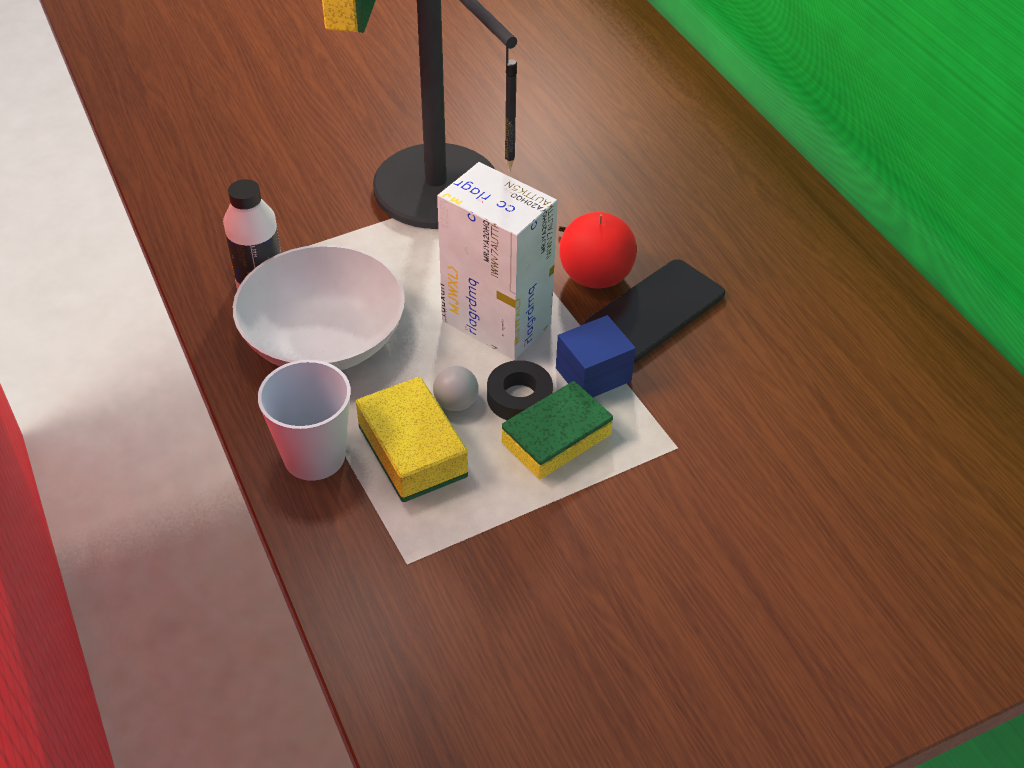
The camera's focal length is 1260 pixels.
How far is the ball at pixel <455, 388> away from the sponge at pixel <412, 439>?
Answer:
Approx. 0.07 m
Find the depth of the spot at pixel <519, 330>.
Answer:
Approx. 1.21 m
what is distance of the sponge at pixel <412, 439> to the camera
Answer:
Approx. 1.11 m
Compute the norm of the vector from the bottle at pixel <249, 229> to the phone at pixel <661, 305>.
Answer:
Approx. 0.42 m
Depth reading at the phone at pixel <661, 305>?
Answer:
Approx. 1.27 m
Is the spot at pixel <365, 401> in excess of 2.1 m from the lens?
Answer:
No
